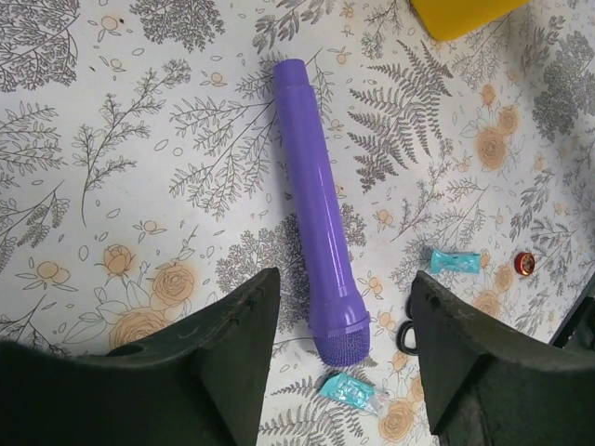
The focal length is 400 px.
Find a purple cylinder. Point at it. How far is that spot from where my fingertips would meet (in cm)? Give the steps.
Where the fingertips would meet: pixel (342, 277), depth ≈ 14.9 cm
Purple cylinder: pixel (317, 224), depth ≈ 29.8 cm
Forward = object depth - fingertip depth = 29.8 - 14.9 = 14.9 cm
Right of the fingertips ≈ -2.1 cm
Down from the fingertips ≈ -2.1 cm
Total distance = √(forward² + right² + down²) = √(14.9² + (-2.1)² + (-2.1)²) = 15.2 cm
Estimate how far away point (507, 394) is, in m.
0.058
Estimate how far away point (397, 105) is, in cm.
36.7
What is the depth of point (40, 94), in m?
0.243
